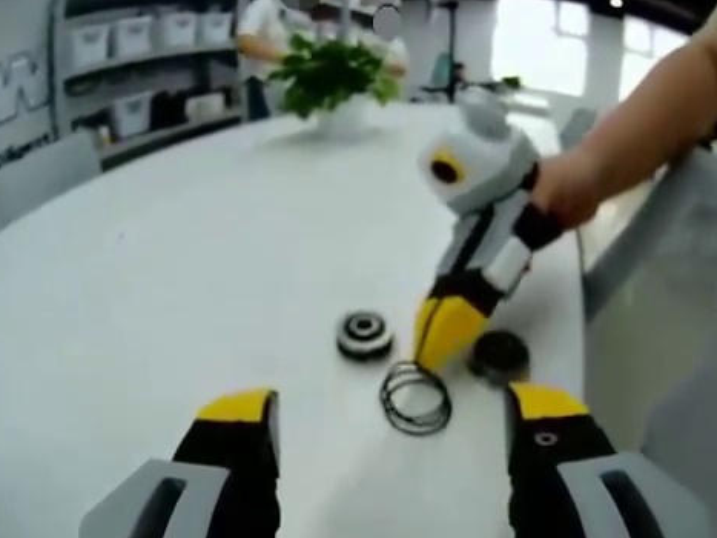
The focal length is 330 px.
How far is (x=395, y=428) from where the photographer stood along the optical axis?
0.19 meters

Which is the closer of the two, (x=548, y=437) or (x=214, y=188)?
(x=548, y=437)

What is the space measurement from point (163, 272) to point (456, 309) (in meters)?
0.32

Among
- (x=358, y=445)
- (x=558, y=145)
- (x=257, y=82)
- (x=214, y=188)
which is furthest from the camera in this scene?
(x=257, y=82)

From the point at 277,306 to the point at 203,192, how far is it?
0.38m

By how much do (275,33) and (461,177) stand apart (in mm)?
1541

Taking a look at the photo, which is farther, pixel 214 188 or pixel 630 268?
pixel 214 188

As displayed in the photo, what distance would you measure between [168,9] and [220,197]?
7.906ft

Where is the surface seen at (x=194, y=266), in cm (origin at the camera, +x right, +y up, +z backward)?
(-18.8, 0.0, -34.1)

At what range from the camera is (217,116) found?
2105 mm

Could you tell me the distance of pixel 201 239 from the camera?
39.5 cm

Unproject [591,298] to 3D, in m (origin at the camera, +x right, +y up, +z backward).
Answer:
(0.247, -0.037, -0.284)

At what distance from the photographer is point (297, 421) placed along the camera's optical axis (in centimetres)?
19.2

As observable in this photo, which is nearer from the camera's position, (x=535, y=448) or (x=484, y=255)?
(x=535, y=448)

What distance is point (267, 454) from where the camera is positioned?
3.34 inches

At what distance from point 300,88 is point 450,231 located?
0.62 meters

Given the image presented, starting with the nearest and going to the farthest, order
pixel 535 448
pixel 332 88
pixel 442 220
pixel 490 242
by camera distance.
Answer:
1. pixel 535 448
2. pixel 490 242
3. pixel 442 220
4. pixel 332 88

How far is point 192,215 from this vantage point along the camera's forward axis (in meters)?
0.46

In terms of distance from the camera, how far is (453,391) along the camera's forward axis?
205mm

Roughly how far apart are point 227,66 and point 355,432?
304.1 centimetres

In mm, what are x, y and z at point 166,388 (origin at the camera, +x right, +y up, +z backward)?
(-146, -92, -206)

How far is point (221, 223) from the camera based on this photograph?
0.43 metres

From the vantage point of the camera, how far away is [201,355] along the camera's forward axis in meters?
0.24
